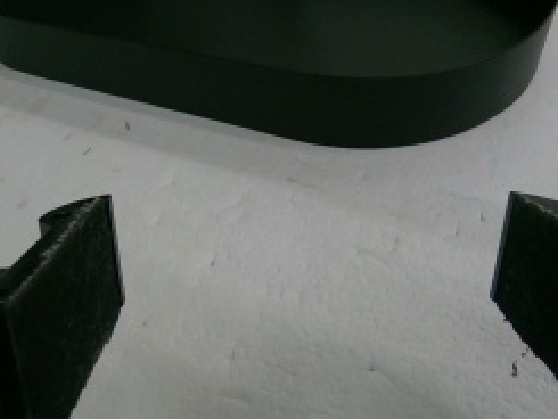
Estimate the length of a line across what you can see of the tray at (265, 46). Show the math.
Actual size ≈ 23.6 cm
Edge pixels: (1, 62), (536, 62)
Size in the image = 536 − 1 = 535 px
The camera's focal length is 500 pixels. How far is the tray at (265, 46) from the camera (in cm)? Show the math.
Depth = focal length × actual size / size in the image = 500 × 23.6 / 535 = 22.1 cm
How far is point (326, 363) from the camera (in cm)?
13.1
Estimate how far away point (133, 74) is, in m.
0.20
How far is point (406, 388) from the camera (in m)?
0.12
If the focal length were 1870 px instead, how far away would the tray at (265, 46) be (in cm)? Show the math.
Depth = focal length × actual size / size in the image = 1870 × 23.6 / 535 = 82.5 cm
